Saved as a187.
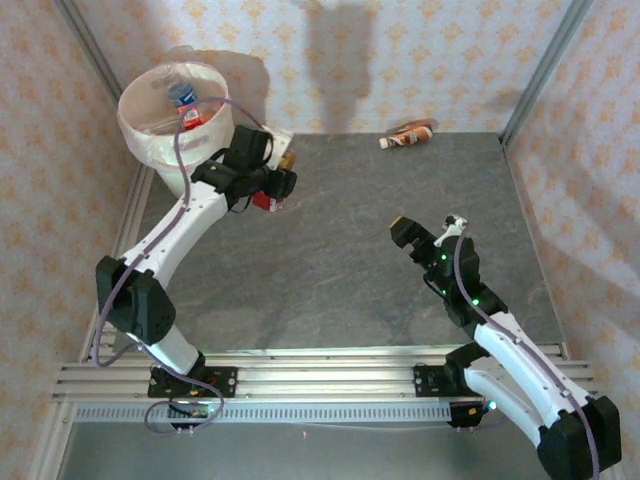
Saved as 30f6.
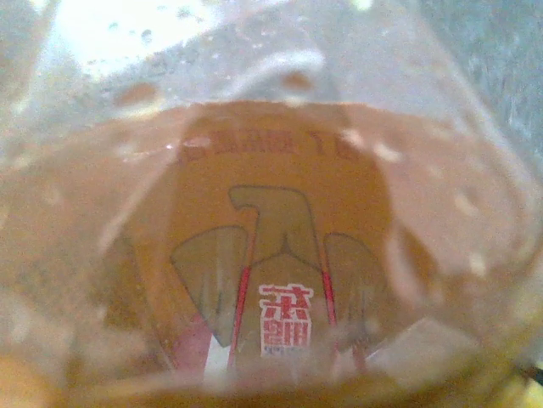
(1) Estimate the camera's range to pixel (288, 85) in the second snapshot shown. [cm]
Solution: 39.3 centimetres.
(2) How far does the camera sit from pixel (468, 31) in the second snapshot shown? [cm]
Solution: 40.7 centimetres.
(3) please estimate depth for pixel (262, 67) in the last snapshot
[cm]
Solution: 40.3 centimetres.
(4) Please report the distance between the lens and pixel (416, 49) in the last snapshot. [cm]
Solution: 40.2 centimetres.
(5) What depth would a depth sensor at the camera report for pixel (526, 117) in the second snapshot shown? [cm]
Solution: 36.5 centimetres.
